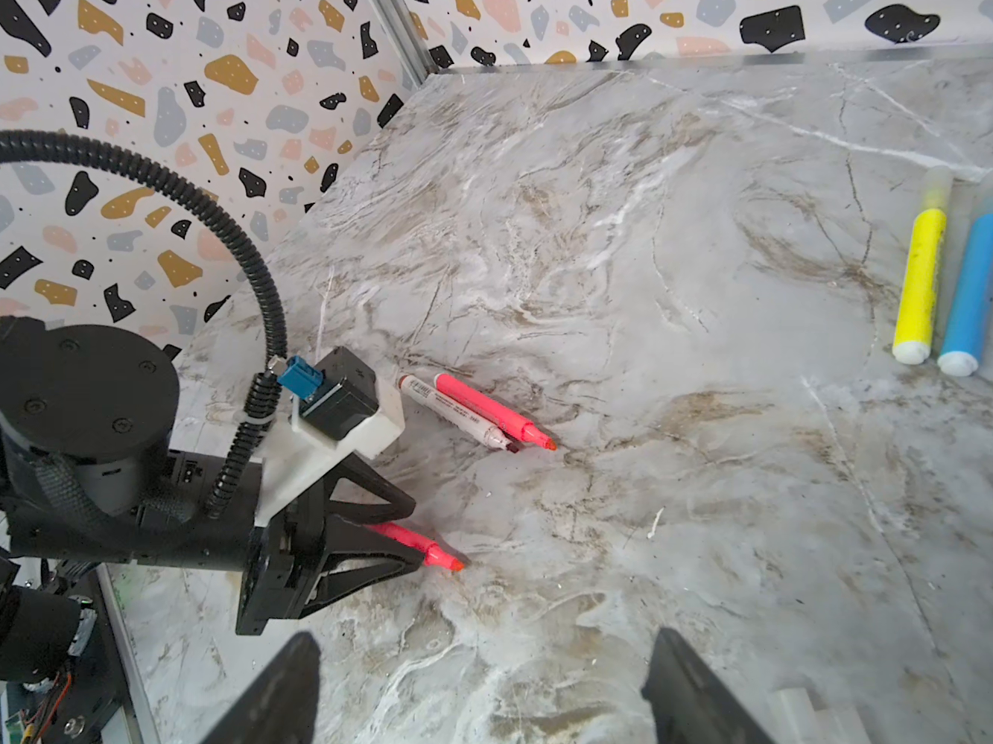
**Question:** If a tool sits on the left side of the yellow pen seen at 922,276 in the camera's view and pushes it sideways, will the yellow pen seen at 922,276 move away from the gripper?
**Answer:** yes

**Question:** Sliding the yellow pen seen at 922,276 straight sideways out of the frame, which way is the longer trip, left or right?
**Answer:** left

